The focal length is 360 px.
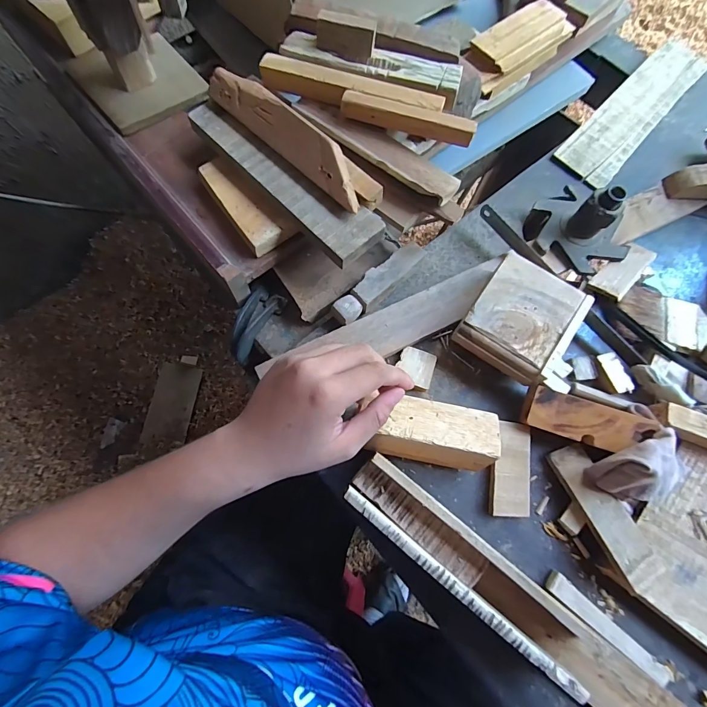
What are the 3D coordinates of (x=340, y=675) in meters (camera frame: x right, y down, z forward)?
(-0.012, 0.294, 0.332)

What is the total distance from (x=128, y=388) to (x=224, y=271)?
79.5cm

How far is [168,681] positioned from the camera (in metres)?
0.180

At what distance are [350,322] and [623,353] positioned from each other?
0.928 ft

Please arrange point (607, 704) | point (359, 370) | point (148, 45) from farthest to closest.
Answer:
1. point (148, 45)
2. point (607, 704)
3. point (359, 370)

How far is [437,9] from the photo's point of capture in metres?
0.508

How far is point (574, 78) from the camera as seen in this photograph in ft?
1.658

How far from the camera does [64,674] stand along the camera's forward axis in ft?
0.527

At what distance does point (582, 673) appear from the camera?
0.978 feet

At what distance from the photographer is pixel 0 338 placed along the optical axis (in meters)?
0.950

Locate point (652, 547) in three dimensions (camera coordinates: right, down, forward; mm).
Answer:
(258, 167, 313)

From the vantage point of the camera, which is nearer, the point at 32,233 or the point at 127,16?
the point at 127,16

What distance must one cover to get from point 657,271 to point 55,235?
1.215m

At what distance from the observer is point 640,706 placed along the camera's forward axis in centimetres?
29.0

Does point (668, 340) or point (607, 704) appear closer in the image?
point (607, 704)

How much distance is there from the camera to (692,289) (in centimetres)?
41.8

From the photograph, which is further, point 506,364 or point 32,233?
point 32,233

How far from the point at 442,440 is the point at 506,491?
0.090 meters

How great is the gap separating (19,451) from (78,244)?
1.747ft

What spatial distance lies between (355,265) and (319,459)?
22.0 centimetres

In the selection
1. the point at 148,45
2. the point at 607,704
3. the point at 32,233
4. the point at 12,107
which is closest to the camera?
the point at 607,704

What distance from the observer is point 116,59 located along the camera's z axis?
1.237 feet

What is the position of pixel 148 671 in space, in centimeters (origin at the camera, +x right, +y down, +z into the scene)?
(-10.1, 15.7, 18.0)
